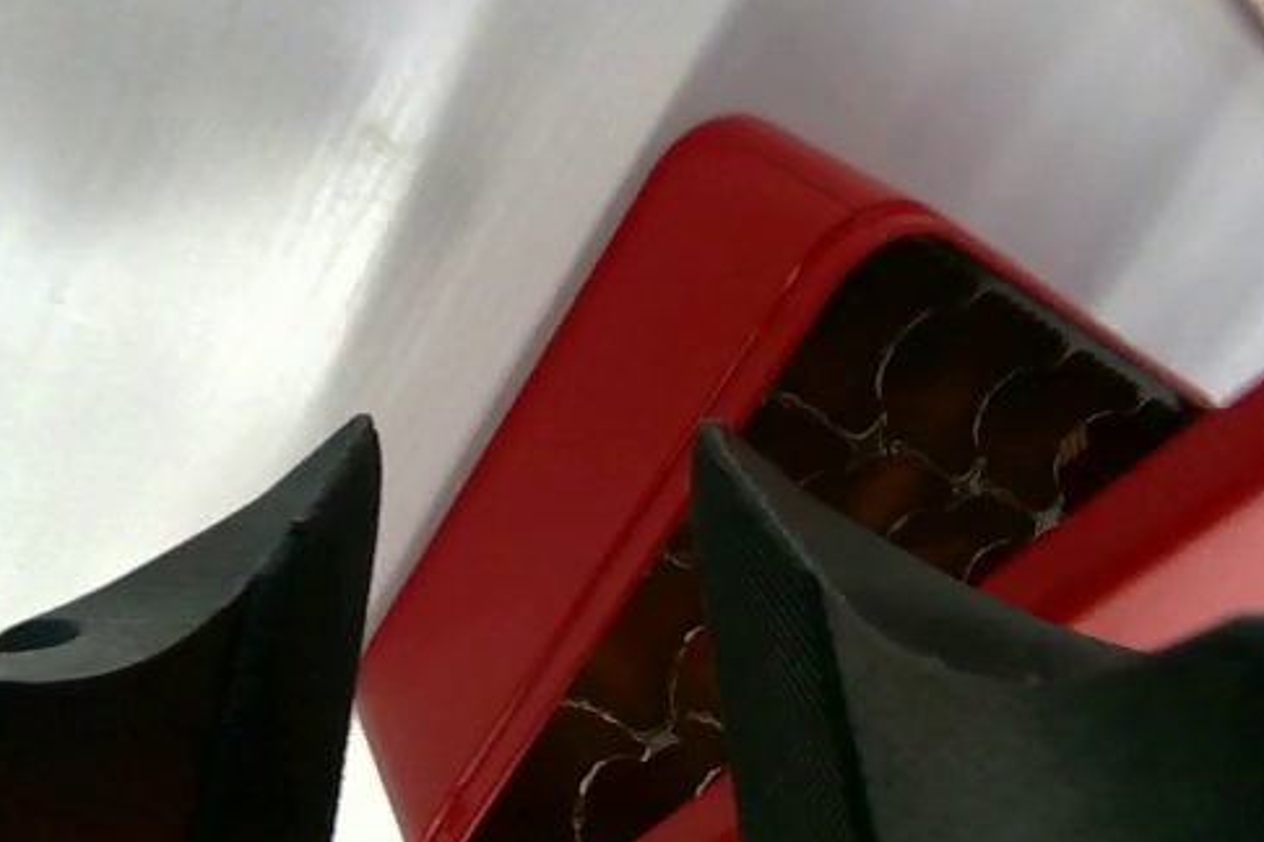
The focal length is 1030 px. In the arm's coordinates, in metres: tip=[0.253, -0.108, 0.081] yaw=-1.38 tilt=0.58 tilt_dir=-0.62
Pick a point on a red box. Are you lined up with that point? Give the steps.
Red box: pixel (747, 235)
Spot straight below the gripper: (382, 271)
Offset right in the picture ≈ 0.058 m
Offset up in the picture ≈ 0.012 m
Picture right, in the arm's axes = (cos(yaw), sin(yaw)) = (cos(-1.38), sin(-1.38)) = (0.190, -0.982)
Picture up, in the arm's axes = (-sin(yaw), cos(yaw)) = (0.982, 0.190)
Move = offset right · picture right + offset up · picture up = 0.058 · (0.190, -0.982) + 0.012 · (0.982, 0.190) = (0.023, -0.055) m
Goal = tip + move = (0.253, -0.108) + (0.023, -0.055) = (0.276, -0.163) m
Distance to move = √(0.023² + (-0.055)²) = 0.060 m
Lined up (within 0.02 m)? 0.060 ≥ 0.02, so no
